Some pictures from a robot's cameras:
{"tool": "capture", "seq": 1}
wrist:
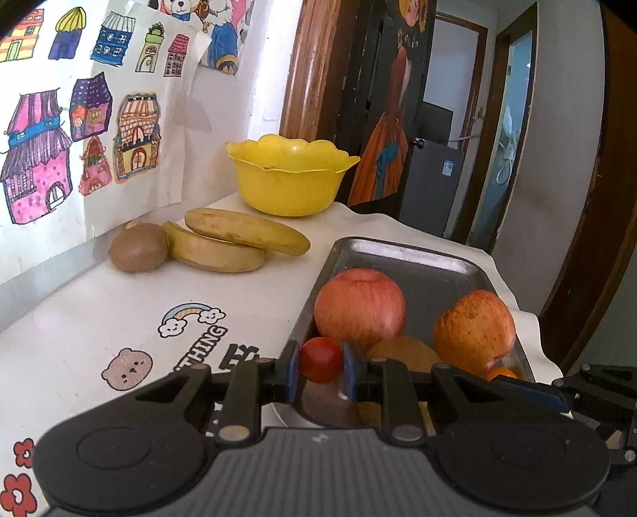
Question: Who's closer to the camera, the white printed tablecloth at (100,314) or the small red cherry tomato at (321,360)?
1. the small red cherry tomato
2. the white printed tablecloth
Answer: 1. the small red cherry tomato

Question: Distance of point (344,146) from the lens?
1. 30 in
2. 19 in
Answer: 1. 30 in

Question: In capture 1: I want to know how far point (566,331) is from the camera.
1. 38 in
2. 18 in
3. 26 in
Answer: 3. 26 in

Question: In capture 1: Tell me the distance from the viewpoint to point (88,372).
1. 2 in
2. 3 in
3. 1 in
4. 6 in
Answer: 4. 6 in

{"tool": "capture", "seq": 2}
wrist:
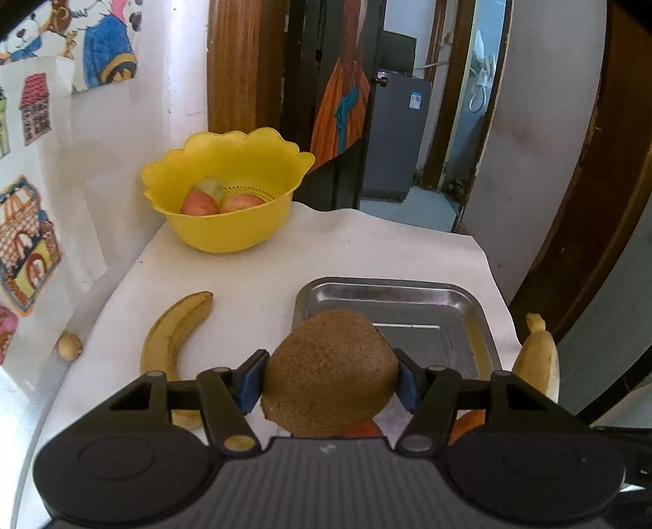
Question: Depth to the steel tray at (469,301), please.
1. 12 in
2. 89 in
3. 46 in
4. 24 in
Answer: 1. 12 in

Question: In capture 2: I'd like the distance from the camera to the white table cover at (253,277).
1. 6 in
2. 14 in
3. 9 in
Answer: 2. 14 in

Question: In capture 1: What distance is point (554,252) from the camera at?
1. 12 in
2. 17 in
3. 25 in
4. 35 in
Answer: 4. 35 in

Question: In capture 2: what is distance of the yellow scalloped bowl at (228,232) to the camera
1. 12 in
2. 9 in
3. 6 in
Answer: 1. 12 in

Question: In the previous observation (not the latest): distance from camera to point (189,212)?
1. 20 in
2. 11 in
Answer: 2. 11 in

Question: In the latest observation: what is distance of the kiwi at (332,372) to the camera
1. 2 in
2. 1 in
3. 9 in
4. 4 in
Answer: 4. 4 in

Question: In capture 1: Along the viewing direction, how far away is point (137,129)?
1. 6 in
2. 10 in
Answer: 2. 10 in

